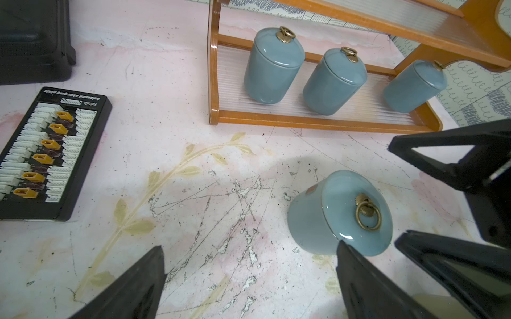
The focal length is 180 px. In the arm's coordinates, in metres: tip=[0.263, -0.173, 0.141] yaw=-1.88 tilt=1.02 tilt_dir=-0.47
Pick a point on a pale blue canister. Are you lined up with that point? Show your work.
Pale blue canister: pixel (277, 53)
Spot straight below the gripper: (222, 262)
Error right in the image ≈ 0.040 m
Error up in the image ≈ 0.219 m
Image right, in the arm's axes = (cos(yaw), sin(yaw)) = (cos(-1.88), sin(-1.88)) = (-0.304, -0.953)
Image up, in the arm's axes = (-sin(yaw), cos(yaw)) = (0.953, -0.304)
Move = error right × image right + error up × image up = 0.040 × (-0.304, -0.953) + 0.219 × (0.953, -0.304) = (0.197, -0.105) m
New position = tip + move = (0.263, -0.173) + (0.197, -0.105) = (0.460, -0.278) m
Length of the move = √(0.197² + (-0.105)²) = 0.223 m
Lined up (within 0.02 m)? 0.223 ≥ 0.02, so no
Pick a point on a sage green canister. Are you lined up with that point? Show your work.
Sage green canister: pixel (338, 78)
Spot straight below the gripper: (222, 262)
Error right in the image ≈ 0.138 m
Error up in the image ≈ 0.218 m
Image right, in the arm's axes = (cos(yaw), sin(yaw)) = (cos(-1.88), sin(-1.88)) = (-0.304, -0.953)
Image up, in the arm's axes = (-sin(yaw), cos(yaw)) = (0.953, -0.304)
Move = error right × image right + error up × image up = 0.138 × (-0.304, -0.953) + 0.218 × (0.953, -0.304) = (0.166, -0.198) m
New position = tip + move = (0.263, -0.173) + (0.166, -0.198) = (0.429, -0.371) m
Length of the move = √(0.166² + (-0.198)²) = 0.258 m
Lined up (within 0.02 m)? 0.258 ≥ 0.02, so no
